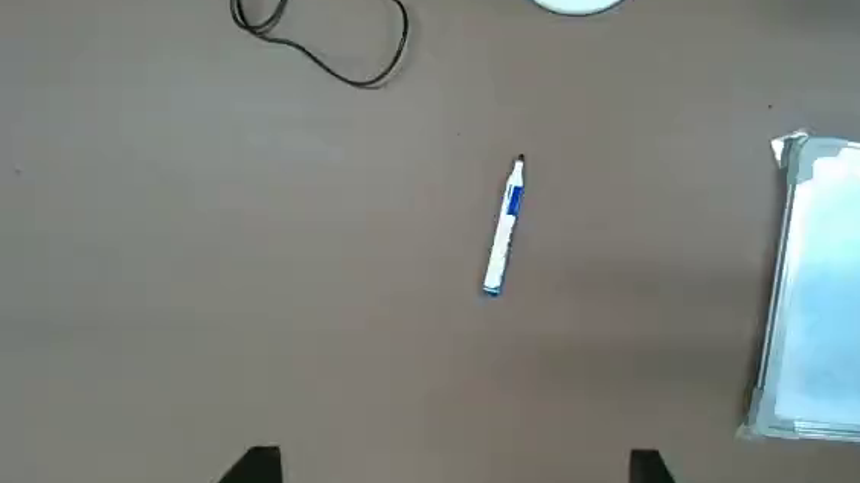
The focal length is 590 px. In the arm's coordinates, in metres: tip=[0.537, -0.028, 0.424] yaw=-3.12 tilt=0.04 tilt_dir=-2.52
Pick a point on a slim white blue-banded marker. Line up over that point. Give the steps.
Slim white blue-banded marker: at (516, 182)
Going straight down, the gripper lands at: (474, 273)
Offset right in the image ≈ 0.039 m
Offset up in the image ≈ 0.087 m
Image right, in the arm's axes = (cos(yaw), sin(yaw)) = (cos(-3.12), sin(-3.12)) = (-1.000, -0.022)
Image up, in the arm's axes = (-sin(yaw), cos(yaw)) = (0.022, -1.000)
Move = offset right × image right + offset up × image up = 0.039 × (-1.000, -0.022) + 0.087 × (0.022, -1.000) = (-0.037, -0.088) m
Goal = tip + move = (0.537, -0.028) + (-0.037, -0.088) = (0.500, -0.116) m
Distance to move = √((-0.037)² + (-0.088)²) = 0.095 m
Lined up already (within 0.02 m)? 0.095 ≥ 0.02, so no
